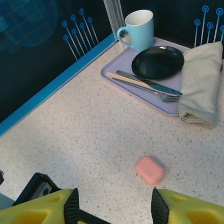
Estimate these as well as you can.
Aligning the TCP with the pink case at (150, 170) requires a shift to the right.
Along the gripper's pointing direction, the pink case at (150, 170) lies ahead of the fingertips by 26 cm.
